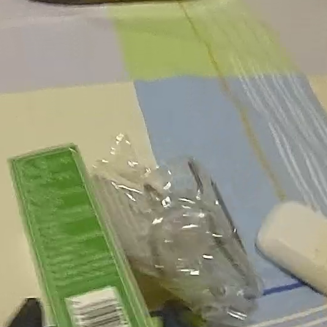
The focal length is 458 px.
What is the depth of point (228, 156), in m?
0.273
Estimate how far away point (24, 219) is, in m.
0.170
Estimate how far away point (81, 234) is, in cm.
16.6
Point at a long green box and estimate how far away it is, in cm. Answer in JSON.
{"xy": [90, 261], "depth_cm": 15.9}
